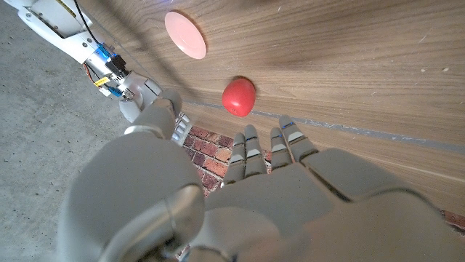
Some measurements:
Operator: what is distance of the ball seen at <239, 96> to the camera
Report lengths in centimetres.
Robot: 34.2
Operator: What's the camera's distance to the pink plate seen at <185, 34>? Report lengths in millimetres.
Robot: 336
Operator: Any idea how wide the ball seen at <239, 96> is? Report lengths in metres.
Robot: 0.071
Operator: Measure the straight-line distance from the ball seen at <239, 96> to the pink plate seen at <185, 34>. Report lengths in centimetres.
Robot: 16.2
